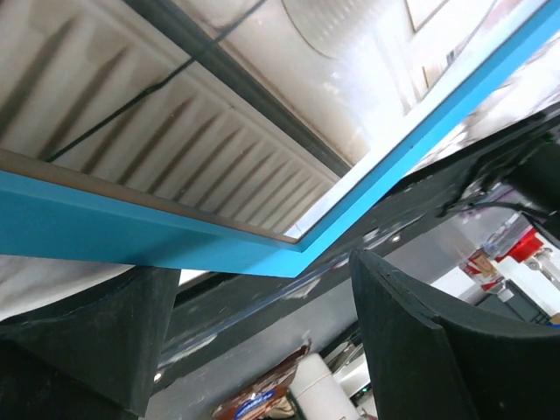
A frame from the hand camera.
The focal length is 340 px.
### What distance separates the surface at 113,123 from the surface at 350,137?
A: 99 millimeters B: 63 millimeters
A

### What distance separates the surface at 208,318 from the surface at 207,41?
A: 49 millimeters B: 77 millimeters C: 188 millimeters D: 120 millimeters
C

### What distance separates the surface at 286,319 from the surface at 274,118?
A: 163 millimeters B: 420 millimeters C: 261 millimeters D: 675 millimeters
C

### Camera distance of the surface at 33,202?
A: 189 millimeters B: 125 millimeters C: 83 millimeters
C

### The surface at 350,137 closer than the surface at 286,319?
A: No B: Yes
B

### Checking: how far is the surface at 207,41 from my camera right now?
A: 89 millimeters B: 60 millimeters C: 133 millimeters
A

### How far is the surface at 113,123 from where the picture was taken?
A: 92 millimeters B: 179 millimeters
A

